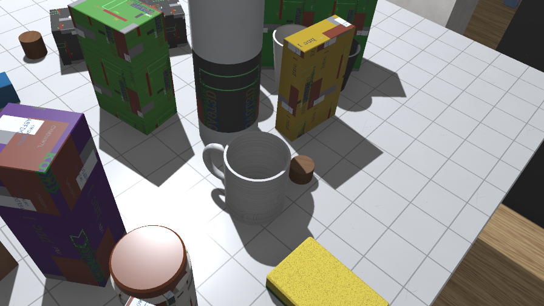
* **measured depth of the cylinder near (301, 169):** 57 centimetres
* **lens-to-box near (312, 75) distance:** 56 centimetres
* **distance camera to the jar near (153, 268):** 34 centimetres
* **the surface at (293, 244) distance to camera:** 52 centimetres
